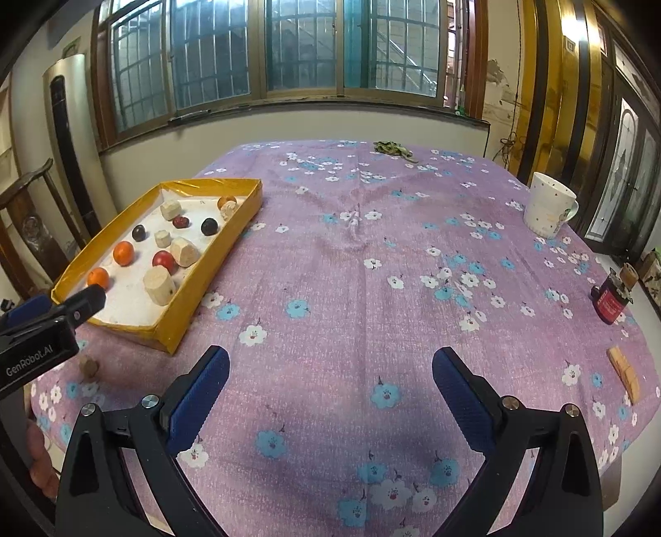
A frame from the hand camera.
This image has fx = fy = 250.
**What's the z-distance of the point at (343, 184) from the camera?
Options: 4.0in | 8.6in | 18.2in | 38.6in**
18.2in

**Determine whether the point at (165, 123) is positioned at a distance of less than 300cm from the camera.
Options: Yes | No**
Yes

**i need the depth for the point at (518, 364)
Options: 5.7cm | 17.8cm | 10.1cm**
17.8cm

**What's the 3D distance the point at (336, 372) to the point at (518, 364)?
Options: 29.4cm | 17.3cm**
17.3cm

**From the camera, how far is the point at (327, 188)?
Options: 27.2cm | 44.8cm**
44.8cm

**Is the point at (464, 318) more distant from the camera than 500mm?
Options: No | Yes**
No

